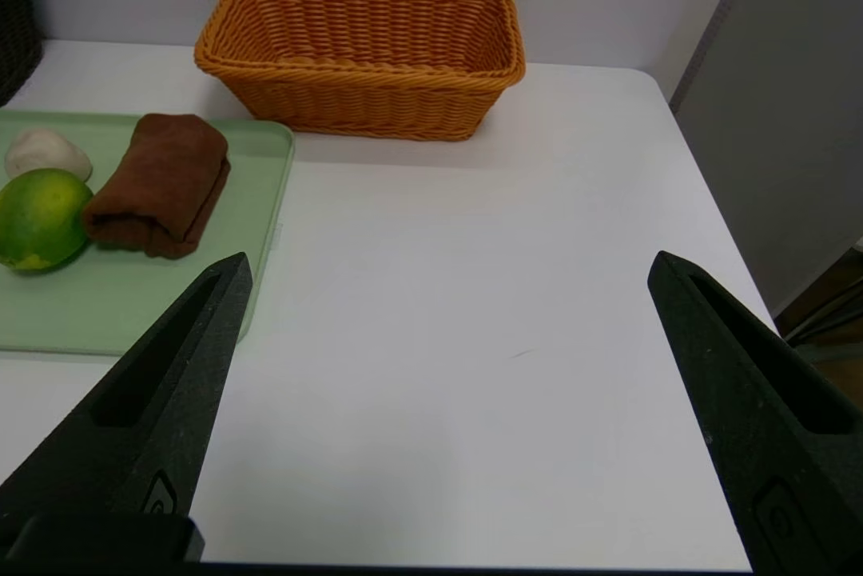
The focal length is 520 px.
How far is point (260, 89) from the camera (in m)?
0.465
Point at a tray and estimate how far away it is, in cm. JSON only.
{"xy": [81, 309], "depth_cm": 38.1}
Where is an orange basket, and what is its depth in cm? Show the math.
Location: (383, 69)
Opposite edges: (204, 70), (524, 70)
Size in pixels = 524 − 204 = 320 px
Physical size ≈ 27.1 cm
Distance = focal length × physical size / size in pixels = 520 × 27.1 / 320 = 44.0 cm
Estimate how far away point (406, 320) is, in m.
0.388
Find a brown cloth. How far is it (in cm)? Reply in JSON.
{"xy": [145, 214], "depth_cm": 37.3}
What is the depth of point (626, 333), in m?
0.388
